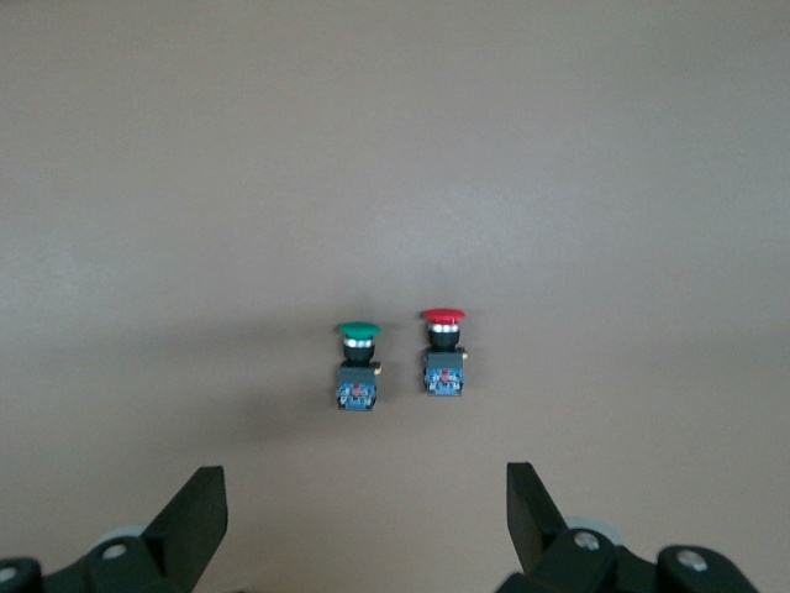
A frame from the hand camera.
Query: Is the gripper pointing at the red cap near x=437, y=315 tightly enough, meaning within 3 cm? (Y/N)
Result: N
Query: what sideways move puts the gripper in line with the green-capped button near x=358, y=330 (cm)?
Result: left by 2.2 cm
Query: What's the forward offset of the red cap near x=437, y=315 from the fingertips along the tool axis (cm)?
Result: about 27.9 cm
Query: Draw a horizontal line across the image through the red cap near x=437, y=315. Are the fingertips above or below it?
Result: below
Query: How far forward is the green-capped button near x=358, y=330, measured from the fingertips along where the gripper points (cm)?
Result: about 27.4 cm
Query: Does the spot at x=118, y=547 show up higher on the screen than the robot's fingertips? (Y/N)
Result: N
